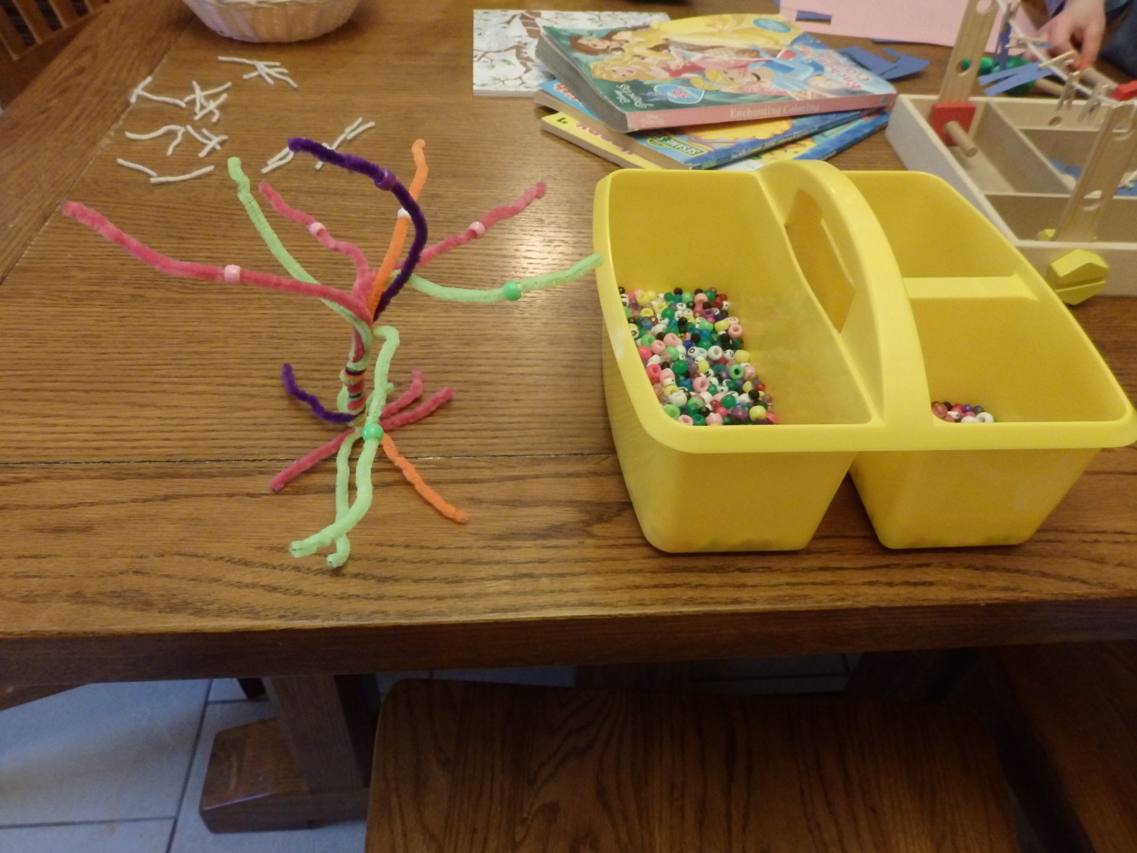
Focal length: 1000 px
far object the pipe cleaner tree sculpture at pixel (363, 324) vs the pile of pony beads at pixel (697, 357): pile of pony beads
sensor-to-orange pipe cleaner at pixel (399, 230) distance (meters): 0.487
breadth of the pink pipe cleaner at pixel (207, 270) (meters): 0.005
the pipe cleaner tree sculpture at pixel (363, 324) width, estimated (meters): 0.214
